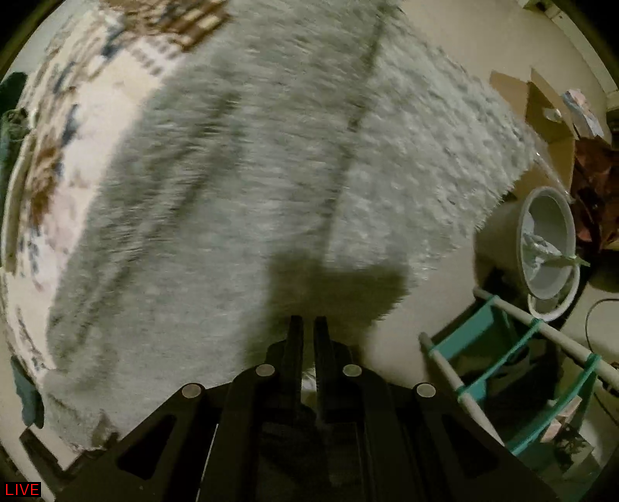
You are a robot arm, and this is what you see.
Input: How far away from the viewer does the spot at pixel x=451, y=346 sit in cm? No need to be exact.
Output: About 55 cm.
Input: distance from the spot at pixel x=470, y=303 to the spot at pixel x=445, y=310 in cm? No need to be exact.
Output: About 9 cm.
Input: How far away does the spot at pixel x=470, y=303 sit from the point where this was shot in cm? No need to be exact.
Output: About 57 cm.
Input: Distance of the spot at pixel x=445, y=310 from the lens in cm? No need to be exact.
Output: About 57 cm.
